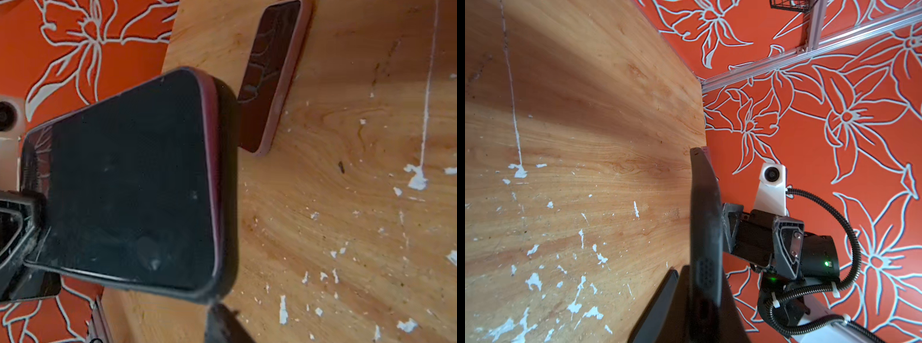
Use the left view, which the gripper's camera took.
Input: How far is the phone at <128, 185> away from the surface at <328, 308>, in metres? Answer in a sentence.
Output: A string stretched from the phone at <128, 185> to the surface at <328, 308> would measure 0.217 metres.
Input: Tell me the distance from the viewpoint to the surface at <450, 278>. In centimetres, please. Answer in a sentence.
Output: Seen from the camera, the surface at <450, 278> lies at a depth of 26.9 centimetres.
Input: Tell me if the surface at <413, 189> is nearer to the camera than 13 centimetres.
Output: No.
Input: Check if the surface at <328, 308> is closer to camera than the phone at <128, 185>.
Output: No.
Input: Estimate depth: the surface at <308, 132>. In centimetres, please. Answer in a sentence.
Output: In this image, the depth of the surface at <308, 132> is roughly 38.0 centimetres.
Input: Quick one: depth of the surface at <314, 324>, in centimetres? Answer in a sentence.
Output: The surface at <314, 324> is at a depth of 33.8 centimetres.
